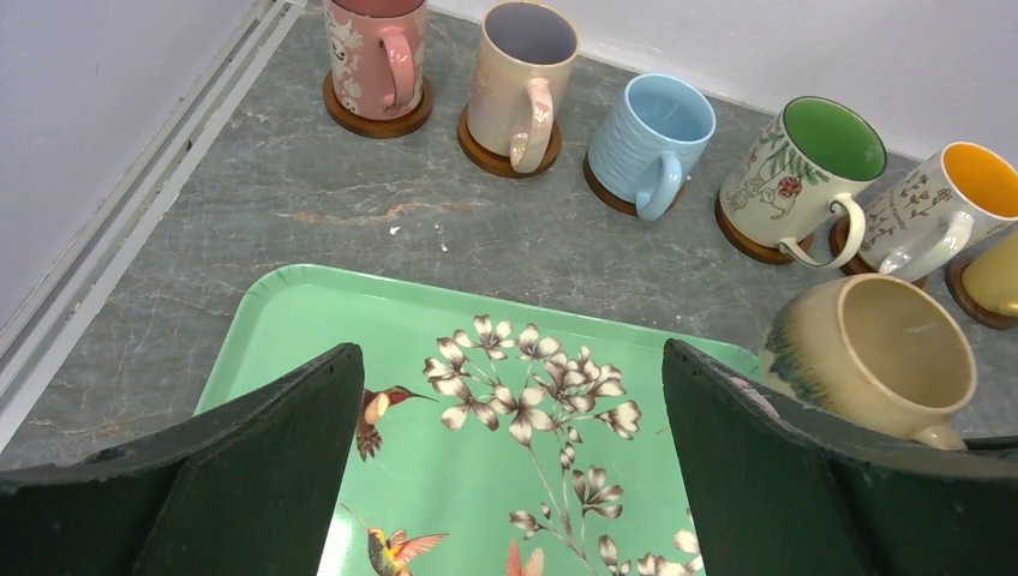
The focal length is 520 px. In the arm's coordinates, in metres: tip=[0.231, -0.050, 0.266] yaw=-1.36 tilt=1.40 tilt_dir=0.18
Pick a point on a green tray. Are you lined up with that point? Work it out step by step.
Green tray: pixel (481, 489)
Spot straight below the gripper: (445, 490)
Error right in the image ≈ 0.027 m
Error up in the image ≈ 0.002 m
Image right, in the arm's axes = (cos(yaw), sin(yaw)) = (cos(-1.36), sin(-1.36)) = (0.209, -0.978)
Image up, in the arm's axes = (-sin(yaw), cos(yaw)) = (0.978, 0.209)
Move = error right · image right + error up · image up = 0.027 · (0.209, -0.978) + 0.002 · (0.978, 0.209) = (0.008, -0.026) m
Target = tip + move = (0.231, -0.050) + (0.008, -0.026) = (0.239, -0.076) m
Length of the move = √(0.008² + (-0.026)²) = 0.027 m
Lined up (within 0.02 m)? 0.027 ≥ 0.02, so no
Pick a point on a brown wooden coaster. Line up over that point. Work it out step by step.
Brown wooden coaster: pixel (372, 129)
Spot straight below the gripper: (445, 490)
Error right in the image ≈ -0.090 m
Error up in the image ≈ 0.328 m
Image right, in the arm's axes = (cos(yaw), sin(yaw)) = (cos(-1.36), sin(-1.36)) = (0.209, -0.978)
Image up, in the arm's axes = (-sin(yaw), cos(yaw)) = (0.978, 0.209)
Move = error right · image right + error up · image up = -0.090 · (0.209, -0.978) + 0.328 · (0.978, 0.209) = (0.302, 0.157) m
Target = tip + move = (0.231, -0.050) + (0.302, 0.157) = (0.533, 0.107) m
Length of the move = √(0.302² + 0.157²) = 0.340 m
Lined up before the move (within 0.02 m)? 0.340 ≥ 0.02, so no
